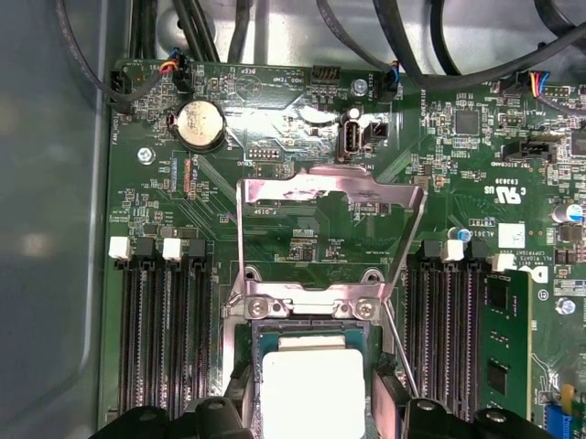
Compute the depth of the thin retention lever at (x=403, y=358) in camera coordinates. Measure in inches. Around 5.8 in.
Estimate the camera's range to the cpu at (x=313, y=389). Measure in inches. Around 5.8 in.
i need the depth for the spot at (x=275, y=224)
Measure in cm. Around 16.3 cm.
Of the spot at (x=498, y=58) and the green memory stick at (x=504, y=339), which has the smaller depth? The green memory stick at (x=504, y=339).
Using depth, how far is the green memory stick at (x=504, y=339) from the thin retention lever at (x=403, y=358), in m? Around 0.041 m.
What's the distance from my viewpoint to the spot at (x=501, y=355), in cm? Around 14.7 cm.
